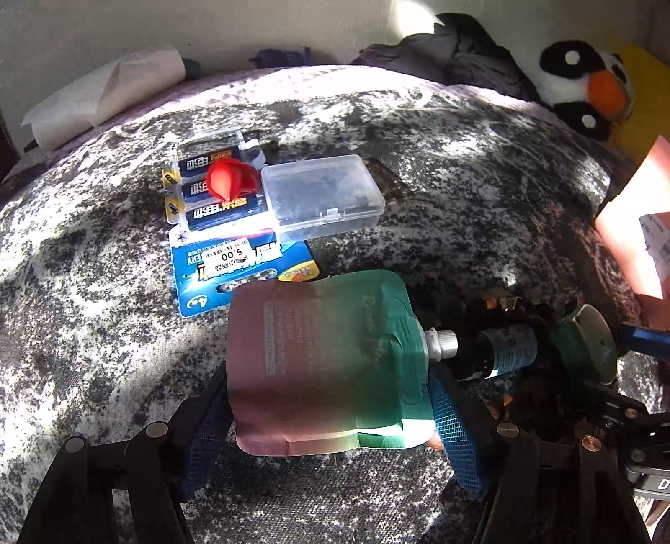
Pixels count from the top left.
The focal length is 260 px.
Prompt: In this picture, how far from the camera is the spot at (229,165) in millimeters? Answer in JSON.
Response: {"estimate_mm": 175}

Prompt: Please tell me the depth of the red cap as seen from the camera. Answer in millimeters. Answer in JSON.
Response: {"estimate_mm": 170}

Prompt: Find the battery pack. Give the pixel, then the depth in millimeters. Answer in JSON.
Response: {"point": [222, 209], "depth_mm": 174}

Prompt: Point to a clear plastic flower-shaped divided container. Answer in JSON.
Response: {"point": null}

